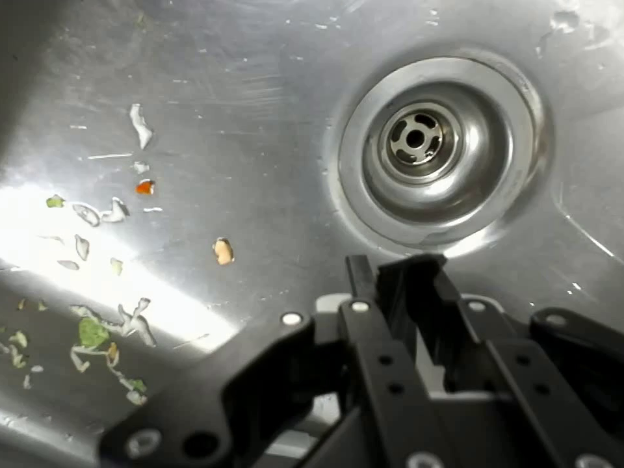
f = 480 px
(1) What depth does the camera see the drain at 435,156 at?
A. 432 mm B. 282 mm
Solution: B
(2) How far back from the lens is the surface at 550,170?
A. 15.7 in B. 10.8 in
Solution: B
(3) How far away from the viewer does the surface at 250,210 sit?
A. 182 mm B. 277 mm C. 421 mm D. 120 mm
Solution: B
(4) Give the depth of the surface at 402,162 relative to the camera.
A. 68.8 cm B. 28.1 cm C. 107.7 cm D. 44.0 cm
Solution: B
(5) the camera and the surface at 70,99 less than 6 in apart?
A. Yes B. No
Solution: B
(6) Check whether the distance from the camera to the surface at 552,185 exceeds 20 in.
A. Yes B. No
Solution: B
